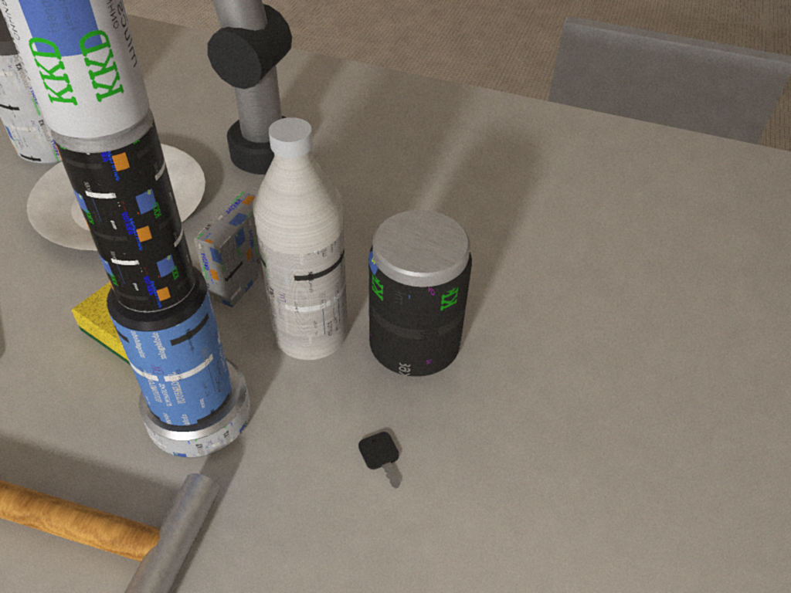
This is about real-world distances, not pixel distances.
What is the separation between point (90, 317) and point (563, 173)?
0.536 m

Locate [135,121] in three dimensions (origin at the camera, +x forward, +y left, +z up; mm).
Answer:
(367, 135, 91)

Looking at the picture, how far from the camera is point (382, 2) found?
2.758 metres

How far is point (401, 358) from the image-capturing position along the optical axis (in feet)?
1.982

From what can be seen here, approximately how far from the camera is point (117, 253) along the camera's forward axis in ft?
1.378

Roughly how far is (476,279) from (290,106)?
0.376 meters

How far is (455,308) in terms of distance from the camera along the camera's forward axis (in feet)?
1.873

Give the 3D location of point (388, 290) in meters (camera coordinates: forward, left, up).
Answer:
(0.551, 0.006, 0.005)

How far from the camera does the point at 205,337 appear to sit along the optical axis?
0.494 m

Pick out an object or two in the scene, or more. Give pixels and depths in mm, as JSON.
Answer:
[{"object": "bottle", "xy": [301, 246], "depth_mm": 534}, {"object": "jar", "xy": [418, 291], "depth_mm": 543}]

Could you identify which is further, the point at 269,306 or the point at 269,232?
the point at 269,306

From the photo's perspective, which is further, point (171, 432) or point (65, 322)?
point (65, 322)

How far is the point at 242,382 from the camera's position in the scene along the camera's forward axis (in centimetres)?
57.7

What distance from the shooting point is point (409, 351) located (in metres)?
0.594

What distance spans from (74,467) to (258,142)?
404 mm

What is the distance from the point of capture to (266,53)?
2.349ft

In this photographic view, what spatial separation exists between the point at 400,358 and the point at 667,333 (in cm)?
26.0

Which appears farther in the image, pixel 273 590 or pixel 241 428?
pixel 241 428
